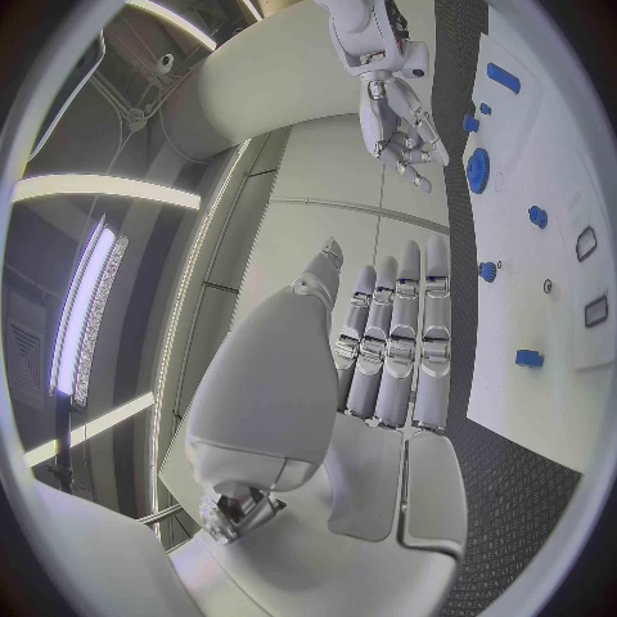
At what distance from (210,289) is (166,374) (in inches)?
32.68

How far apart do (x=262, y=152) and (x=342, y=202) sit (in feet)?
5.111

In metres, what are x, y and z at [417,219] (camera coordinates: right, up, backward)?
(0.630, 0.435, -0.865)

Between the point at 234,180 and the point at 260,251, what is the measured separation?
1.175 meters

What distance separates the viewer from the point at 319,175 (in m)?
1.101

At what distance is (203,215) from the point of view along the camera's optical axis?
1422 millimetres

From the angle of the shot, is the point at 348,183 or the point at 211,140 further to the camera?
the point at 211,140

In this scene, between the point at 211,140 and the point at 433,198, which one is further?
the point at 211,140

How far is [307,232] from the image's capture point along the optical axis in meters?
1.062

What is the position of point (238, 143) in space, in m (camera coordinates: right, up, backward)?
(-0.747, 1.392, -1.404)

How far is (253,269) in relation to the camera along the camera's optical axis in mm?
1151

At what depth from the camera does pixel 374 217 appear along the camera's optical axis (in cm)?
94.5

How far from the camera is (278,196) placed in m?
1.183

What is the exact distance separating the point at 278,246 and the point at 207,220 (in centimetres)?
98.1

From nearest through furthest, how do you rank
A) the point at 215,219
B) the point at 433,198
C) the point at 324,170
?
the point at 433,198 < the point at 324,170 < the point at 215,219

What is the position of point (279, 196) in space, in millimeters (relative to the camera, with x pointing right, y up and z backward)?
(-230, 683, -1179)

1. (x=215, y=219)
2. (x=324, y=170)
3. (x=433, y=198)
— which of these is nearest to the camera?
(x=433, y=198)

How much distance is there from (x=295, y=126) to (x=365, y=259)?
49.98 inches

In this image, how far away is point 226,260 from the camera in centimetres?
165.4

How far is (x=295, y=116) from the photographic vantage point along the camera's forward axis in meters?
1.154

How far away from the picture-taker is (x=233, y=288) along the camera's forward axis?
61.30 inches

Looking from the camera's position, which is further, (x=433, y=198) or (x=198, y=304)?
(x=198, y=304)

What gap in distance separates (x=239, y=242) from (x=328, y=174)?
1.034 meters
